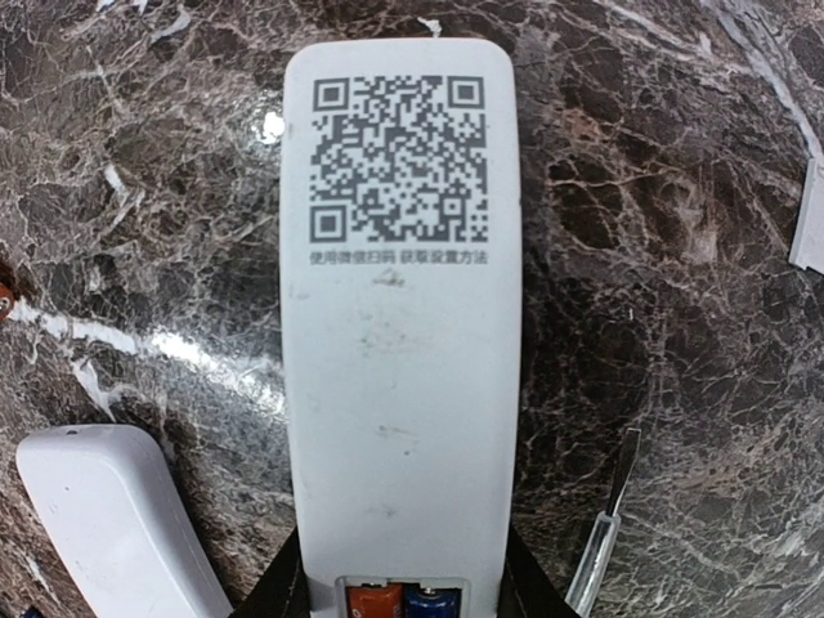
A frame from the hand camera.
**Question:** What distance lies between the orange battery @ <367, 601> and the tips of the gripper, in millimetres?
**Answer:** 26

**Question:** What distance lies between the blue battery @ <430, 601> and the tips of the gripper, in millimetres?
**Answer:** 26

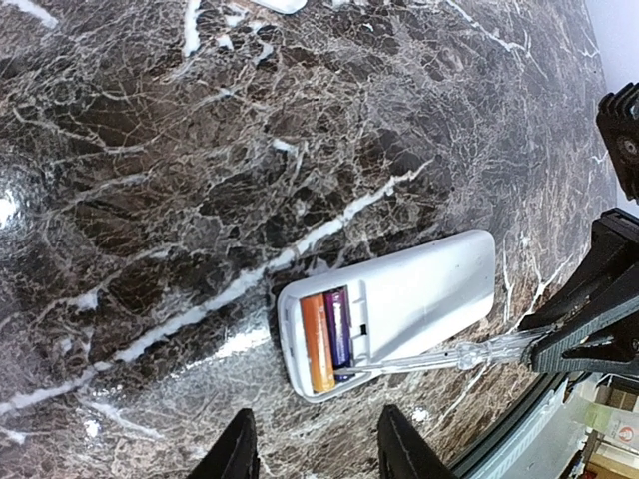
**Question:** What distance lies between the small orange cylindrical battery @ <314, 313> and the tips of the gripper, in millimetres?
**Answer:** 46

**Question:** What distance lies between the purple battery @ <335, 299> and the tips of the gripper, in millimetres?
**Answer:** 52

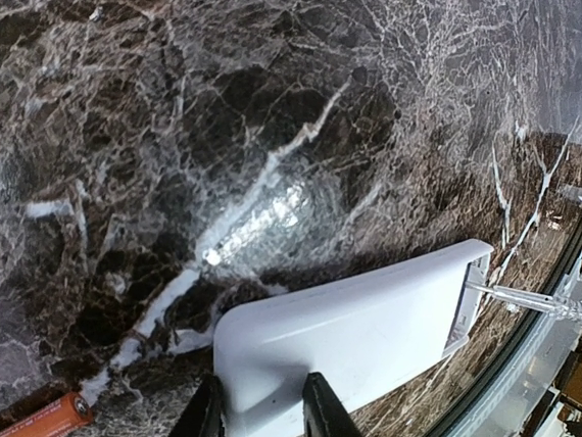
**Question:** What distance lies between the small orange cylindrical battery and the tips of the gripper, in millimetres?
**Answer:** 57

